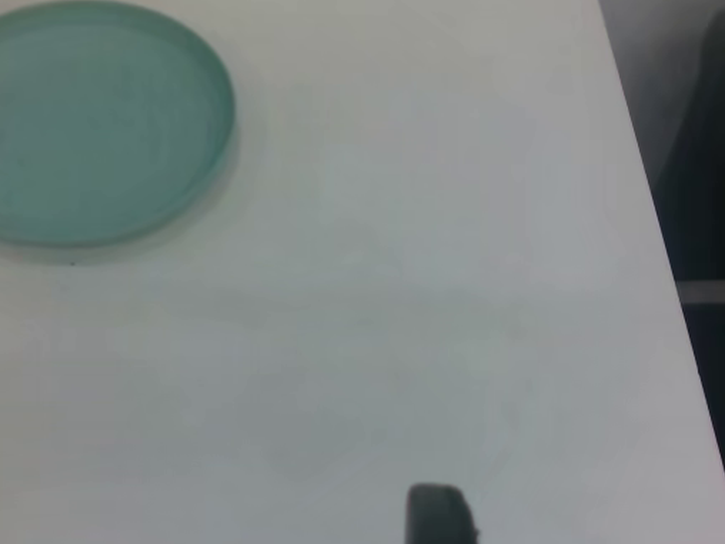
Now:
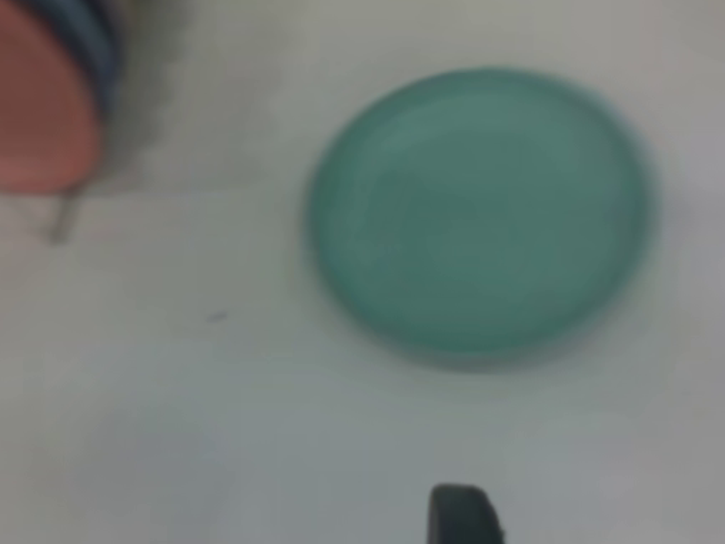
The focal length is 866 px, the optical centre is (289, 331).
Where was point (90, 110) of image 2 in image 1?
out of view
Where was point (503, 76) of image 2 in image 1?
[97, 14]
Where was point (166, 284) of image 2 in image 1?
out of view
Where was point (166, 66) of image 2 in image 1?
out of view
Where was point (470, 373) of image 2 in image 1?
[76, 263]
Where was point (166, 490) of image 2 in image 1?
out of view
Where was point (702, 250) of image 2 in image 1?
[268, 158]
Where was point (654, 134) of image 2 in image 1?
[228, 70]
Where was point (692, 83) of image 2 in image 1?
[257, 32]
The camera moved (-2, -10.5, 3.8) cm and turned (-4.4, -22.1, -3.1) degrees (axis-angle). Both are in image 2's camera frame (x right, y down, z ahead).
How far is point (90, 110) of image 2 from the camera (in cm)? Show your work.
Match in image 1: out of view, so can't triangulate
Depth: about 53.4 cm
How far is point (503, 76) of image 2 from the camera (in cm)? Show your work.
Match in image 1: (97, 14)
Lens distortion: small
With the camera's turn undone = (97, 14) rotated by (4.4, 22.1, 3.1) degrees = (455, -63)
Disparity in y = -63 - 76 = -139 px
Pixels from centre = -63 - 331 = -394 px
Depth = (focal length * move down - pixels from centre * move ahead) / disparity = (866 * (-10.5) - (-394) * 3.8) / (-139) = (-9093 - (-1497.2)) / (-139) = -7595.8 / (-139) = 54.6 cm
